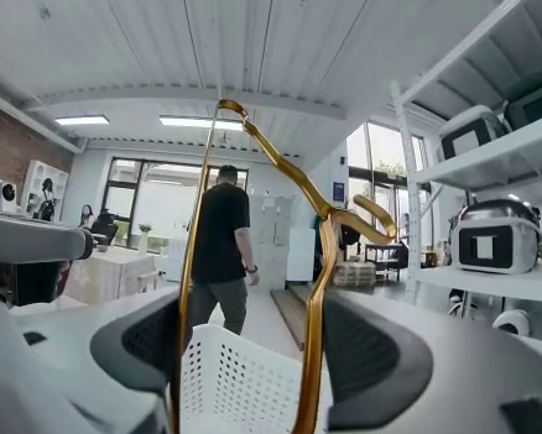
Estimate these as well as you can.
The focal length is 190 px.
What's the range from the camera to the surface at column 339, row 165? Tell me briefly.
I'd say 399 cm.
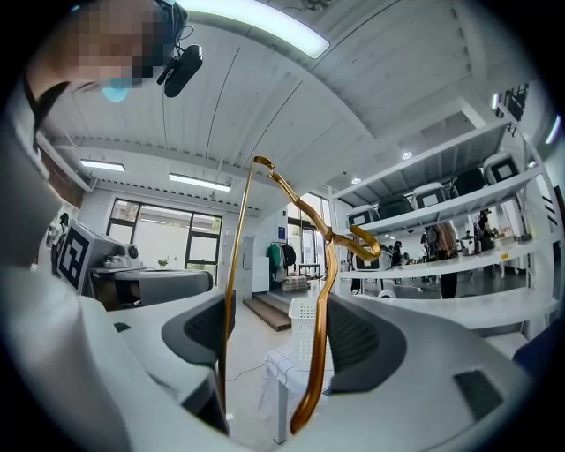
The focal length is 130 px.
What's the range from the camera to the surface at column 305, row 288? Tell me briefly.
I'd say 336 cm.
